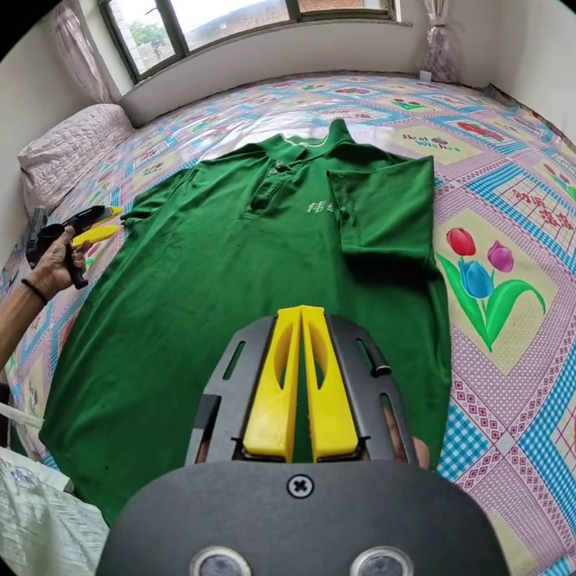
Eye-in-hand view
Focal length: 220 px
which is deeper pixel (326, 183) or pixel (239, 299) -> pixel (326, 183)
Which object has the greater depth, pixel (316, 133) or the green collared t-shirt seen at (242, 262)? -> pixel (316, 133)
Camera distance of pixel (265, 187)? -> approximately 37.2 cm
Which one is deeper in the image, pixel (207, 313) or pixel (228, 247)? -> pixel (228, 247)
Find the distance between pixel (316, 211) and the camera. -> approximately 33.9 cm
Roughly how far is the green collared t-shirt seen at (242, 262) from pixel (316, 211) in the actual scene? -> approximately 13.7 cm
